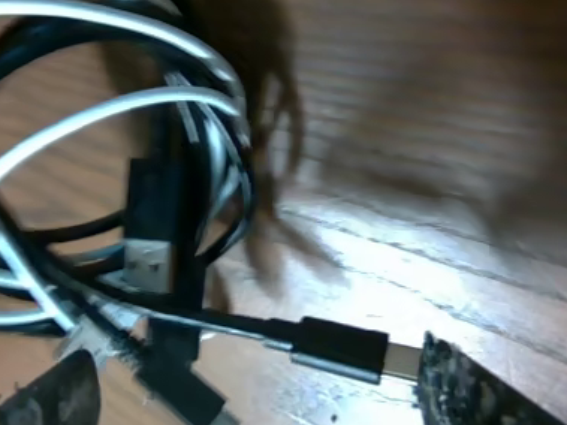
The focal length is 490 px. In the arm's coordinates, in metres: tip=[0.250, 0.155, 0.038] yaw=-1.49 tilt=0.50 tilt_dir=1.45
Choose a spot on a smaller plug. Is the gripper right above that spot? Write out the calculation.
Smaller plug: at (207, 409)
Spot straight below the gripper: (331, 293)
Gap right in the picture ≈ -0.012 m
Gap up in the picture ≈ -0.012 m
Picture right, in the arm's axes = (cos(yaw), sin(yaw)) = (cos(-1.49), sin(-1.49)) = (0.081, -0.997)
Picture up, in the arm's axes = (-sin(yaw), cos(yaw)) = (0.997, 0.081)
Move = gap right · picture right + gap up · picture up = -0.012 · (0.081, -0.997) + (-0.012) · (0.997, 0.081) = (-0.013, 0.011) m
Goal = tip + move = (0.250, 0.155) + (-0.013, 0.011) = (0.237, 0.166) m
Length of the move = √((-0.013)² + 0.011²) = 0.017 m
Lined up (within 0.02 m)? 0.017 < 0.02, so yes
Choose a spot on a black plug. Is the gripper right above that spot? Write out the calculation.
Black plug: at (338, 350)
Spot straight below the gripper: (331, 293)
Gap right in the picture ≈ 0.014 m
Gap up in the picture ≈ 0.006 m (measured parallel to the ground, though from here the point appears below the landing spot)
Picture right, in the arm's axes = (cos(yaw), sin(yaw)) = (cos(-1.49), sin(-1.49)) = (0.081, -0.997)
Picture up, in the arm's axes = (-sin(yaw), cos(yaw)) = (0.997, 0.081)
Move = gap right · picture right + gap up · picture up = 0.014 · (0.081, -0.997) + 0.006 · (0.997, 0.081) = (0.007, -0.013) m
Goal = tip + move = (0.250, 0.155) + (0.007, -0.013) = (0.257, 0.142) m
Length of the move = √(0.007² + (-0.013)²) = 0.015 m
Lined up (within 0.02 m)? 0.015 < 0.02, so yes
